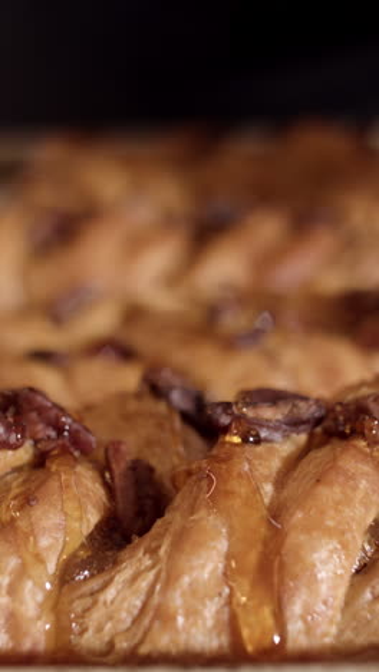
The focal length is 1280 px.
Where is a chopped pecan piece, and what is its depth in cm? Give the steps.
Location: (269, 412)
Edges: (207, 411), (325, 412)
Size in pixels = sqrt((325 - 207)^2 + (412 - 411)^2) = 118 px
Actual size ≈ 1.7 cm
Distance from the camera = focal length * actual size / size in pixels = 1280 * 1.7 / 118 = 18.4 cm
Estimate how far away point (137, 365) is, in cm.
21.4
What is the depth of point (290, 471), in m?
0.18
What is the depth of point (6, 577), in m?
0.17
